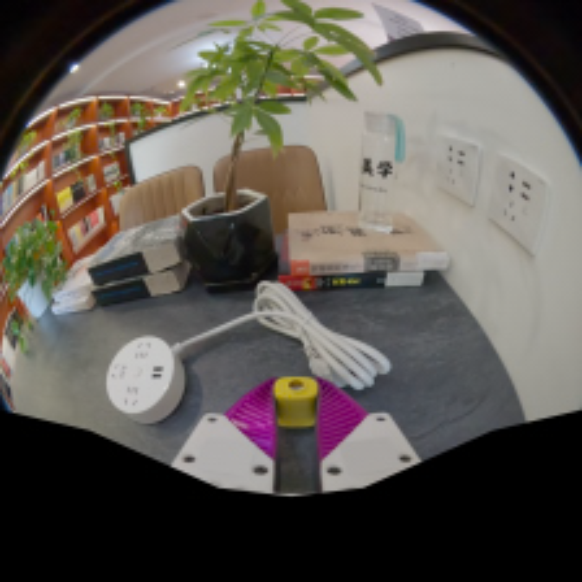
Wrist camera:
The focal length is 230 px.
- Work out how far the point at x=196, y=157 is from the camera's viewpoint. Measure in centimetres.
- 108.7 cm
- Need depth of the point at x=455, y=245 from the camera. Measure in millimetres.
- 268 mm
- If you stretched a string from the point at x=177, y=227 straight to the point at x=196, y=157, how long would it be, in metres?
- 1.095 m
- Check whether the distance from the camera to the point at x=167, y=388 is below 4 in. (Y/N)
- N
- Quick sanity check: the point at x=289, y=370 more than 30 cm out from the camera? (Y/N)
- N
